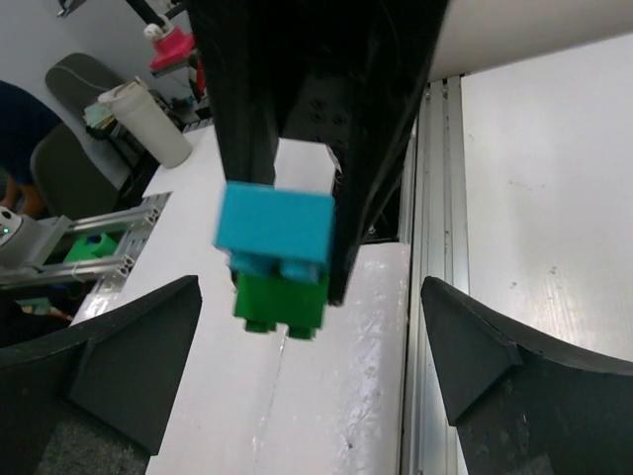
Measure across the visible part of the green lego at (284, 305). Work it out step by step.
True size ≈ 3.2 cm
Edge pixels: (234, 305), (323, 306)
Size in the image = √((323 - 234)² + (306 - 305)²) = 89 px
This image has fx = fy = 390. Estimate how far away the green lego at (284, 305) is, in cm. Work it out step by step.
Distance = focal length · true size / size in the image = 390 · 3.2 / 89 = 14.0 cm
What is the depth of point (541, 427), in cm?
6.7
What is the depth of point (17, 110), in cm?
145.9
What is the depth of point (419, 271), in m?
0.464
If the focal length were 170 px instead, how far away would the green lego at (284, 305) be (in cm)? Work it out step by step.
Distance = focal length · true size / size in the image = 170 · 3.2 / 89 = 6.1 cm
